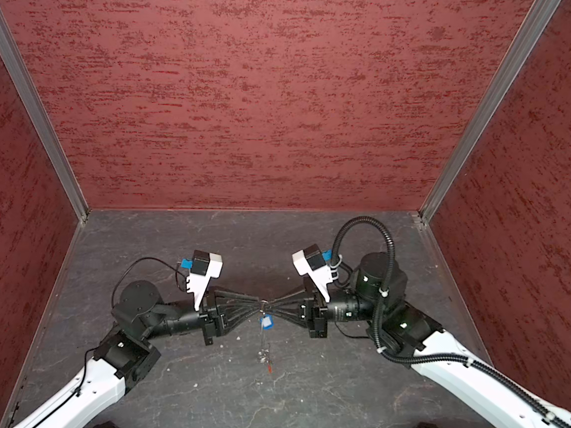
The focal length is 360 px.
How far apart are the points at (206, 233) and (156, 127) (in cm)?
36.0
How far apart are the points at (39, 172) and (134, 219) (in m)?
0.314
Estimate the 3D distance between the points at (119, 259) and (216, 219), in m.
0.340
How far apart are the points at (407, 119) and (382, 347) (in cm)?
72.4
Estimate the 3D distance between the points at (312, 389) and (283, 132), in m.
0.689
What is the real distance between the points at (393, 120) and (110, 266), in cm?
91.9
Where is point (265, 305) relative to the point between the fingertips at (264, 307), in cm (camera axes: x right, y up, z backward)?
0.1, 0.5, 0.6
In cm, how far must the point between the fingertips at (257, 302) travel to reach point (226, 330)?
7.1
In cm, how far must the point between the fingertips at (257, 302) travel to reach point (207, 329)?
10.2
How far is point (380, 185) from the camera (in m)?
1.190
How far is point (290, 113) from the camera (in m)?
0.984
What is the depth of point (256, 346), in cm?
92.9
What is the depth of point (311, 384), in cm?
87.5
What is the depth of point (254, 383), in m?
0.871
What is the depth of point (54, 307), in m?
1.042
